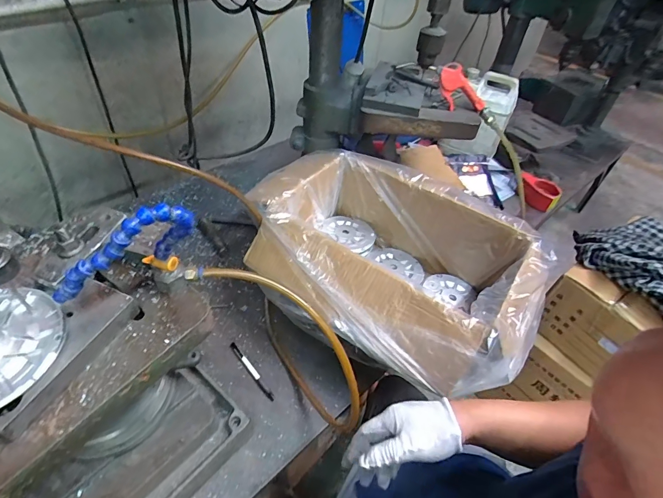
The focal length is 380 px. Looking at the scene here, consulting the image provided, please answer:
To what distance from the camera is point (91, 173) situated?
3.484 ft

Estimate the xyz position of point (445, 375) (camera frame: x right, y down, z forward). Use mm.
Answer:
(169, 187, 561)

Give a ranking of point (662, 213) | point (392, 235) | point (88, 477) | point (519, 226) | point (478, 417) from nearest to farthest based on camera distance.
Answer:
point (478, 417) < point (88, 477) < point (519, 226) < point (392, 235) < point (662, 213)

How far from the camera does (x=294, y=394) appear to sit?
68.6 centimetres

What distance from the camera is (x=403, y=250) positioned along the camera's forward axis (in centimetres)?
90.2

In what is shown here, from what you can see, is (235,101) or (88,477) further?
(235,101)

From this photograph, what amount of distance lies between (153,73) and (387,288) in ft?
2.989

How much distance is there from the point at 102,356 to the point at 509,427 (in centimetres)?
43.9

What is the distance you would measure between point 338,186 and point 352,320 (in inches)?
15.03

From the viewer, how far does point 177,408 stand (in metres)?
0.594

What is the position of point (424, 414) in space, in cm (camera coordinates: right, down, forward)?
(10.5, 18.8, 42.9)

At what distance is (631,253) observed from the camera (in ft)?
2.942

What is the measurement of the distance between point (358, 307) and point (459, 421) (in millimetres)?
240

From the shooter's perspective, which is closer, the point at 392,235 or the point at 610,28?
the point at 392,235

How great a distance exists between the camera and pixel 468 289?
2.673ft

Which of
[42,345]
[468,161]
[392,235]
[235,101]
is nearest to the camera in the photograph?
[42,345]

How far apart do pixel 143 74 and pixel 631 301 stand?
1352 millimetres

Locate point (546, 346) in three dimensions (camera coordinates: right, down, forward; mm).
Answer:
(592, 268, 1045)

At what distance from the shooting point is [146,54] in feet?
3.311

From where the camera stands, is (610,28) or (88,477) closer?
(88,477)

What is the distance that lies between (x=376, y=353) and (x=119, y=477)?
0.399 meters

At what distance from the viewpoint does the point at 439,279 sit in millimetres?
830

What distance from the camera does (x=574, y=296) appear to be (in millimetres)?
937
